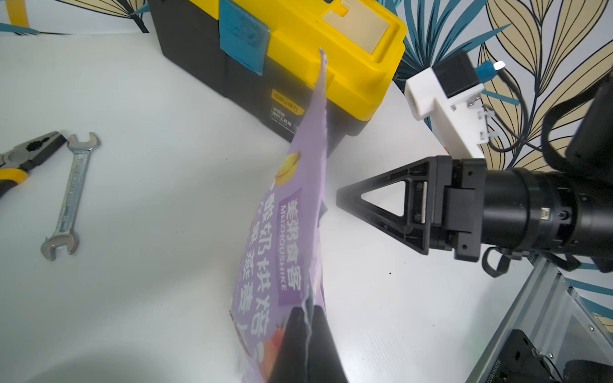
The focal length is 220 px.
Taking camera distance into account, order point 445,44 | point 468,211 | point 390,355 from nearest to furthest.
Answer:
point 468,211 → point 390,355 → point 445,44

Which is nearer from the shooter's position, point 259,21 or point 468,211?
point 468,211

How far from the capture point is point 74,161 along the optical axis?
26.6 cm

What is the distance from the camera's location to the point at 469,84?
0.172 m

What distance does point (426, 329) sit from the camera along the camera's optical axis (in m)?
0.330

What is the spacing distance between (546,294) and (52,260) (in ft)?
2.563

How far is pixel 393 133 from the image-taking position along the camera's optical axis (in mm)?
495

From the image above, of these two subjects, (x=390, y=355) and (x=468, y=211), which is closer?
(x=468, y=211)

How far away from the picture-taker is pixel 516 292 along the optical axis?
419mm

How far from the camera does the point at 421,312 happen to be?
1.113 feet

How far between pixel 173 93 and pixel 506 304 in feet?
2.216

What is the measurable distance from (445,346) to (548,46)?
0.508m

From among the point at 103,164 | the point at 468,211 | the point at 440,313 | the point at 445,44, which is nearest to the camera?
the point at 468,211

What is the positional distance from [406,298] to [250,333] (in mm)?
300

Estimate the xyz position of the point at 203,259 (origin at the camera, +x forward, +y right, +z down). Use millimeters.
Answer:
(272, -128, 79)

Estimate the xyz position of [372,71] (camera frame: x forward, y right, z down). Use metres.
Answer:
(0.236, 0.071, -0.122)

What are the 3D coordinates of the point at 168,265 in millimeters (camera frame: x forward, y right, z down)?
(258, -162, 82)

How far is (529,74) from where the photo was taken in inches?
16.21

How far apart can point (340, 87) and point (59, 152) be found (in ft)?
1.149

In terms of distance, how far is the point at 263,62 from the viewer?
0.273 meters

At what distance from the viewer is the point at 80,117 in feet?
0.962

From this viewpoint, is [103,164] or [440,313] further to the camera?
[440,313]

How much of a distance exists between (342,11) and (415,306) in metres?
0.402
